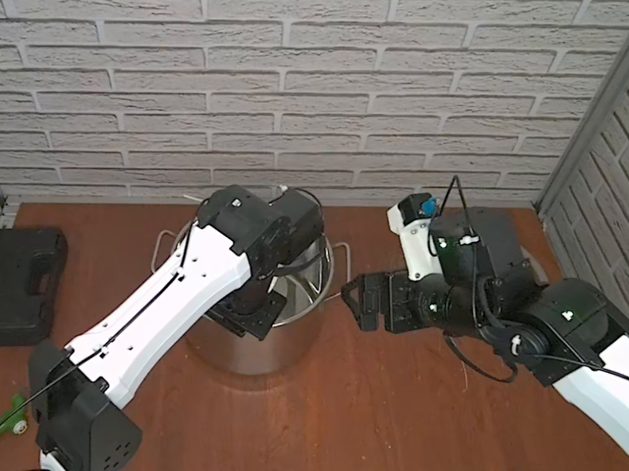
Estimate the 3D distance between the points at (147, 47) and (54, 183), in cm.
39.6
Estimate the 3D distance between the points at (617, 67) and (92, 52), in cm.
91.0
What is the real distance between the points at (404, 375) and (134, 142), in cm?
67.4
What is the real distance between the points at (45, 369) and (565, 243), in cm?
112.1
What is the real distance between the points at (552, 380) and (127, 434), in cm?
36.7
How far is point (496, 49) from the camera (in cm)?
99.8
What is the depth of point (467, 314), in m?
0.543
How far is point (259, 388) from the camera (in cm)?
96.3
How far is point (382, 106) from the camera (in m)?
1.088
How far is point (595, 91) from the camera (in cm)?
105.3
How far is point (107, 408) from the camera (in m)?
0.472
